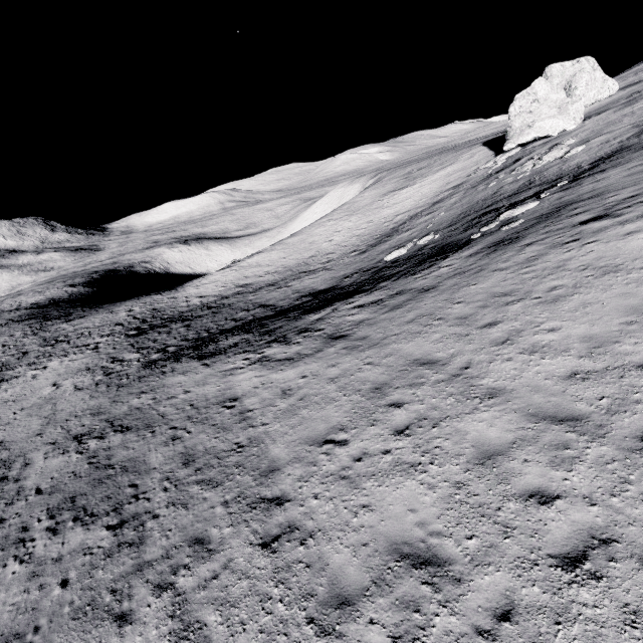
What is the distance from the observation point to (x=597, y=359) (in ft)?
25.5

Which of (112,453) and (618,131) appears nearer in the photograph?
(112,453)

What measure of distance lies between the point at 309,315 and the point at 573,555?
56.7 ft

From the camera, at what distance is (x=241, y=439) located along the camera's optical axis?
37.9 ft

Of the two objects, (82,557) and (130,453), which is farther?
(130,453)

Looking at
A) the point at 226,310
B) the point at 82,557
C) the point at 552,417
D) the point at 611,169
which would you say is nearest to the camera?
the point at 552,417

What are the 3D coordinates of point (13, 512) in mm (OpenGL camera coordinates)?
(-12107, -7525, -12641)

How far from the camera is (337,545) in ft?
22.4

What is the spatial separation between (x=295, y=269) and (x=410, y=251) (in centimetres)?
2031

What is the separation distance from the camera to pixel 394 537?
646 cm

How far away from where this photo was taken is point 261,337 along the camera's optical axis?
2133 centimetres

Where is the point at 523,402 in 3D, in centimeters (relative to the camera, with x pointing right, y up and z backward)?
(487, -195, -773)

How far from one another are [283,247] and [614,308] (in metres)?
49.0

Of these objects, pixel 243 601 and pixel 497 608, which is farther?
pixel 243 601

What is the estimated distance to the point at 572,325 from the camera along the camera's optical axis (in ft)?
29.5

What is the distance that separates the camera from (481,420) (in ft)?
25.7

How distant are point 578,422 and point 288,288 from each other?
2979 centimetres

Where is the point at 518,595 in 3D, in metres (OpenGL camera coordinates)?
(3.04, -4.22, -4.96)

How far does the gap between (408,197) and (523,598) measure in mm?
47974

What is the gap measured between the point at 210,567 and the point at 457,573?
5569mm

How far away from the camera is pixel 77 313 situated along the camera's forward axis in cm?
5450

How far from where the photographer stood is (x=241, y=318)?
94.8 ft

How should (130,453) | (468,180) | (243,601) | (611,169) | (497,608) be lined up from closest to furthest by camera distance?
(497,608) → (243,601) → (130,453) → (611,169) → (468,180)
